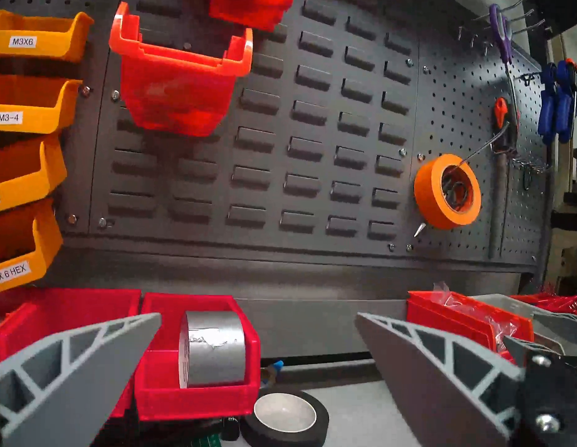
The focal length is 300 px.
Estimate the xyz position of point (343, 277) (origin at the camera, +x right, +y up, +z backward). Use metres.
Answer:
(0.100, -0.096, -0.537)

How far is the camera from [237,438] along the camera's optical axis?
0.321 m

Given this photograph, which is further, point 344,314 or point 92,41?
point 344,314

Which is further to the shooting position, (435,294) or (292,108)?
(435,294)

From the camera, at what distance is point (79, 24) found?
0.249 m

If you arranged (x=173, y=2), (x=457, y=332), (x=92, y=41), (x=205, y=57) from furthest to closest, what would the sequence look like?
1. (x=457, y=332)
2. (x=173, y=2)
3. (x=92, y=41)
4. (x=205, y=57)

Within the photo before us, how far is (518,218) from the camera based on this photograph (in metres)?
0.629

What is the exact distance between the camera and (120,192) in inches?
13.15

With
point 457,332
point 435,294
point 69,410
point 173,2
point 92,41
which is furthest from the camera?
point 435,294

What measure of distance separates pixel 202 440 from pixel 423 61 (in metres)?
0.647

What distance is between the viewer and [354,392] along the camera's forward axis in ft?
1.515

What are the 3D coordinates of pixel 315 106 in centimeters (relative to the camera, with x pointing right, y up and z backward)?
(4.0, 16.1, -41.8)

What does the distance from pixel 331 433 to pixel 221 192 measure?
0.342 m

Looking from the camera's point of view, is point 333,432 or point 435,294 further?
point 435,294

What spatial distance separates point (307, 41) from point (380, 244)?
31.8 centimetres

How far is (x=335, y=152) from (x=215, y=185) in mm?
181

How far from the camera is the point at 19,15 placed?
24.7 centimetres

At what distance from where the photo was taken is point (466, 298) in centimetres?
47.8

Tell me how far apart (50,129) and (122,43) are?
0.120 metres

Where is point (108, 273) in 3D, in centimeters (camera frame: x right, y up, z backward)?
(-24.0, -6.7, -37.0)

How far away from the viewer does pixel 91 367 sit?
66 millimetres

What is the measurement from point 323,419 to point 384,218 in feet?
0.996

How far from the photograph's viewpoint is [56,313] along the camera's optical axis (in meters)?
0.280
